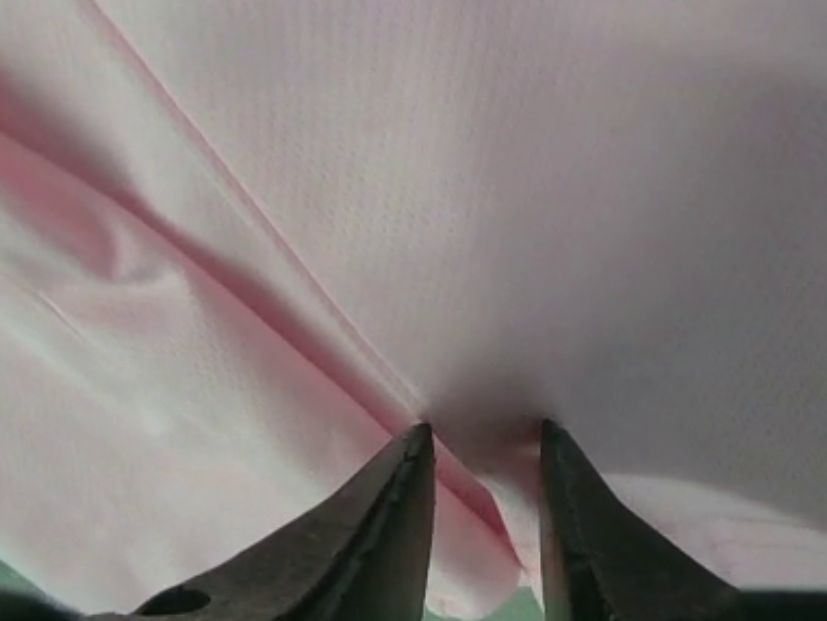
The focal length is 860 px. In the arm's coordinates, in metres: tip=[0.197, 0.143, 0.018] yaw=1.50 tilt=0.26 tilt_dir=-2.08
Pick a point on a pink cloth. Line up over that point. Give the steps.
Pink cloth: at (671, 105)
Spot straight below the gripper: (488, 431)
Offset right in the picture ≈ 0.024 m
Offset up in the picture ≈ 0.065 m
Picture right, in the arm's axes = (cos(yaw), sin(yaw)) = (cos(1.50), sin(1.50)) = (0.071, 0.997)
Picture up, in the arm's axes = (-sin(yaw), cos(yaw)) = (-0.997, 0.071)
Move = offset right × picture right + offset up × picture up = 0.024 × (0.071, 0.997) + 0.065 × (-0.997, 0.071) = (-0.063, 0.029) m
New position = tip + move = (0.197, 0.143) + (-0.063, 0.029) = (0.134, 0.172) m
Length of the move = √((-0.063)² + 0.029²) = 0.069 m
Lined up before the move (within 0.02 m)? 0.069 ≥ 0.02, so no
